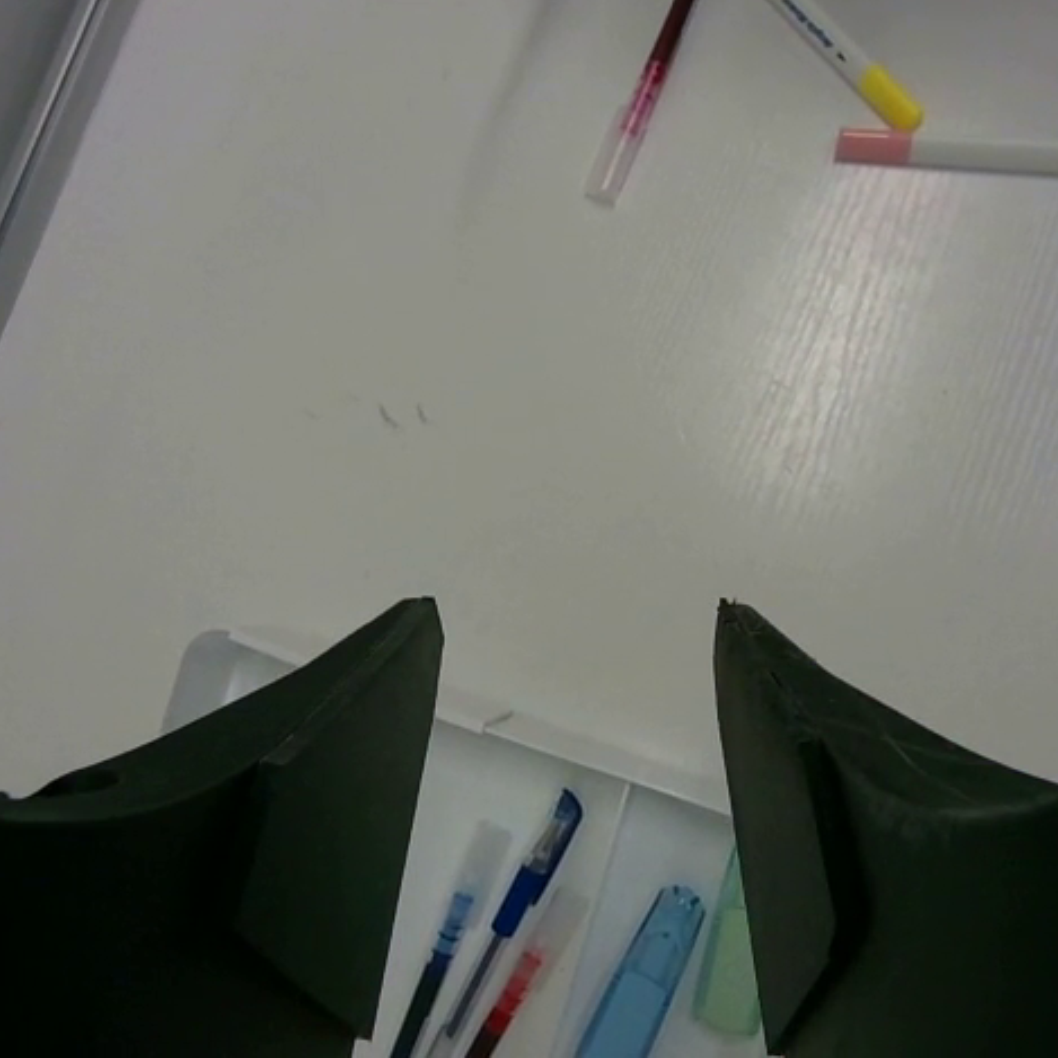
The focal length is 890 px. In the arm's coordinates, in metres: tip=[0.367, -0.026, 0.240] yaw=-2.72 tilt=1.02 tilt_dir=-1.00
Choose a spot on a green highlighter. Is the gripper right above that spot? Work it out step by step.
Green highlighter: pixel (727, 1002)
Going straight down, the gripper lands at: (720, 628)
Error right in the image ≈ 0.000 m
Error up in the image ≈ -0.146 m
Image right, in the arm's axes = (cos(yaw), sin(yaw)) = (cos(-2.72), sin(-2.72)) = (-0.912, -0.409)
Image up, in the arm's axes = (-sin(yaw), cos(yaw)) = (0.409, -0.912)
Move = error right * image right + error up * image up = 0.000 * (-0.912, -0.409) + (-0.146) * (0.409, -0.912) = (-0.060, 0.133) m
Goal = tip + move = (0.367, -0.026) + (-0.060, 0.133) = (0.307, 0.107) m
Length of the move = sqrt((-0.060)^2 + 0.133^2) = 0.146 m
Lined up (within 0.02 m)? 0.146 >= 0.02, so no
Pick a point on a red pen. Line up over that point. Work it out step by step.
Red pen: pixel (562, 917)
Going straight down, the gripper lands at: (720, 628)
Error right in the image ≈ -0.068 m
Error up in the image ≈ -0.119 m
Image right, in the arm's axes = (cos(yaw), sin(yaw)) = (cos(-2.72), sin(-2.72)) = (-0.912, -0.409)
Image up, in the arm's axes = (-sin(yaw), cos(yaw)) = (0.409, -0.912)
Move = error right * image right + error up * image up = -0.068 * (-0.912, -0.409) + (-0.119) * (0.409, -0.912) = (0.013, 0.136) m
Goal = tip + move = (0.367, -0.026) + (0.013, 0.136) = (0.380, 0.110) m
Length of the move = sqrt(0.013^2 + 0.136^2) = 0.137 m
Already lined up (within 0.02 m)? 0.137 >= 0.02, so no
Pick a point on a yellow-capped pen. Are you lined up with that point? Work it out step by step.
Yellow-capped pen: pixel (817, 30)
Going straight down, the gripper lands at: (720, 628)
Error right in the image ≈ 0.052 m
Error up in the image ≈ 0.260 m
Image right, in the arm's axes = (cos(yaw), sin(yaw)) = (cos(-2.72), sin(-2.72)) = (-0.912, -0.409)
Image up, in the arm's axes = (-sin(yaw), cos(yaw)) = (0.409, -0.912)
Move = error right * image right + error up * image up = 0.052 * (-0.912, -0.409) + 0.260 * (0.409, -0.912) = (0.059, -0.258) m
Goal = tip + move = (0.367, -0.026) + (0.059, -0.258) = (0.426, -0.284) m
Length of the move = sqrt(0.059^2 + (-0.258)^2) = 0.265 m
Lined up (within 0.02 m)? 0.265 >= 0.02, so no
